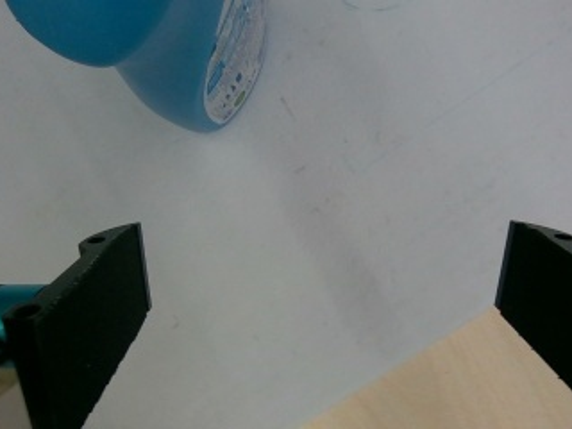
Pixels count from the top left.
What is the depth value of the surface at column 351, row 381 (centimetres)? 26.1 centimetres or so.
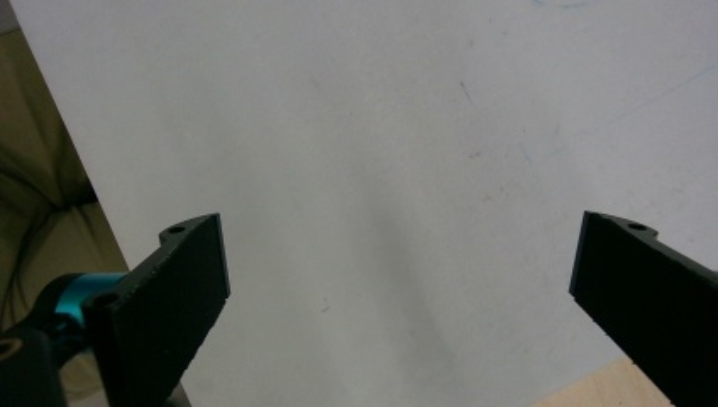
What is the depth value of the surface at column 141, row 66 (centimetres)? 24.0 centimetres or so.
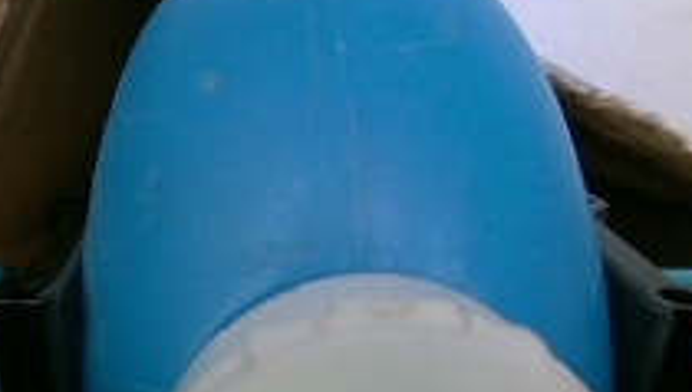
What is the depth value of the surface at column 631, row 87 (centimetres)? 29.1 centimetres or so.
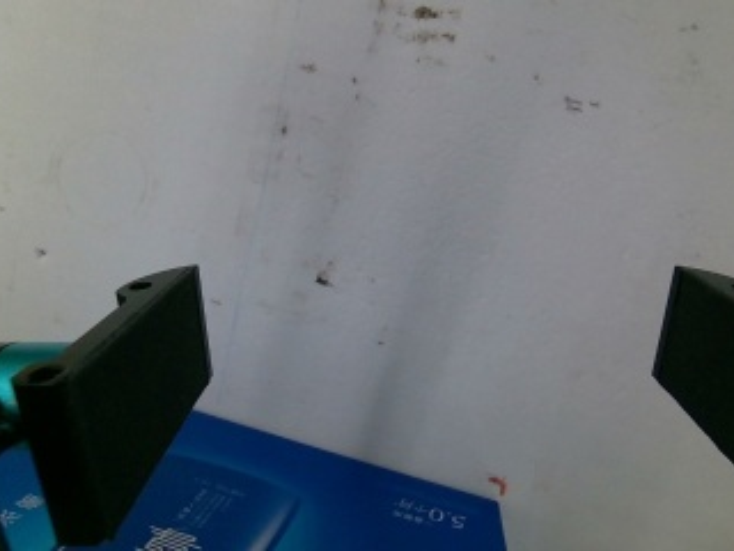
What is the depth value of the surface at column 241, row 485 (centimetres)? 21.5 centimetres or so.
